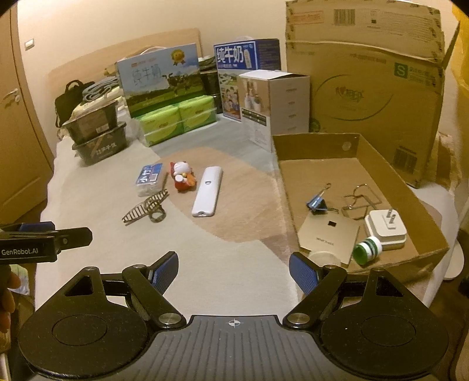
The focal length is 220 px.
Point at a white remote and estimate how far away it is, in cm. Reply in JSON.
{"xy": [207, 191], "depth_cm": 40.2}
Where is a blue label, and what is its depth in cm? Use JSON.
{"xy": [149, 179], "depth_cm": 42.6}
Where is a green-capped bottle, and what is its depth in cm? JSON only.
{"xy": [366, 251], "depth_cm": 24.1}
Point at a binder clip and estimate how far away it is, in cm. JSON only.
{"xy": [318, 203], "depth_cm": 32.1}
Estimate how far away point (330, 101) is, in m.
0.442
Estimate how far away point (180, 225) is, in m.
0.358
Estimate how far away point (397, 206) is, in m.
0.303
